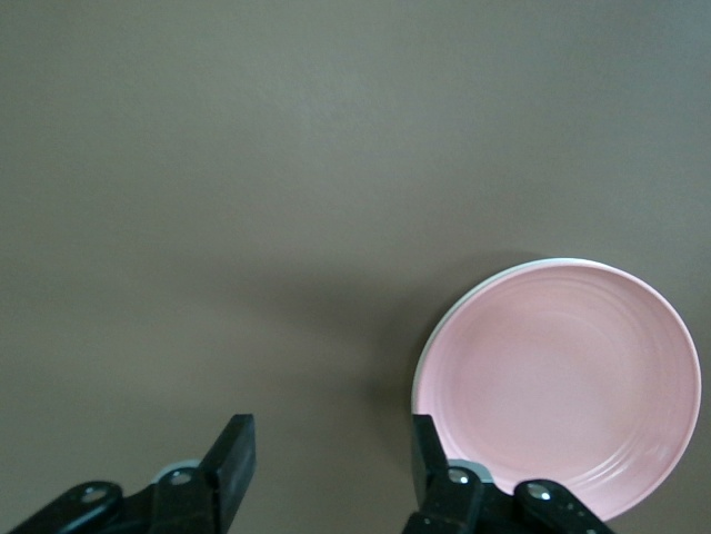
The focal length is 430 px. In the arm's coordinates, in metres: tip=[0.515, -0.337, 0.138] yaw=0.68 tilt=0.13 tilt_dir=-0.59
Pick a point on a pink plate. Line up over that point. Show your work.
Pink plate: pixel (559, 375)
Going straight down, the gripper lands at: (336, 316)
Gap right in the picture ~ 0.160 m
Gap up in the picture ~ -0.047 m
Picture right, in the arm's axes = (cos(yaw), sin(yaw)) = (cos(0.68), sin(0.68)) = (0.778, 0.629)
Picture up, in the arm's axes = (-sin(yaw), cos(yaw)) = (-0.629, 0.778)
Move = gap right * picture right + gap up * picture up = 0.160 * (0.778, 0.629) + (-0.047) * (-0.629, 0.778) = (0.154, 0.064) m
Target = tip + move = (0.515, -0.337) + (0.154, 0.064) = (0.669, -0.273) m
Distance to move = sqrt(0.154**2 + 0.064**2) = 0.167 m
Lined up before moving (within 0.02 m)? 0.167 >= 0.02, so no
